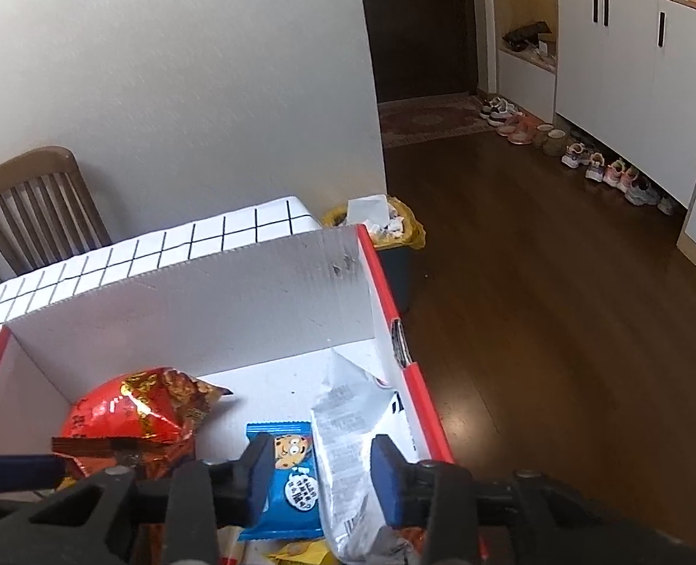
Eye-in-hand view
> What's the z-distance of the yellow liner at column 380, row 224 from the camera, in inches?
45.6 in
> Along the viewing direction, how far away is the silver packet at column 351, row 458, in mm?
207 mm
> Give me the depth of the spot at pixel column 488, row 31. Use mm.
2276 mm
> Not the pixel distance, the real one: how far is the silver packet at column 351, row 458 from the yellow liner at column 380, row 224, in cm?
98.3 cm
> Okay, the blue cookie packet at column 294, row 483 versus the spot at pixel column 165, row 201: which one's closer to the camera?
The blue cookie packet at column 294, row 483
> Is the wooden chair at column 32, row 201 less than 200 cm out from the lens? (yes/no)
Yes
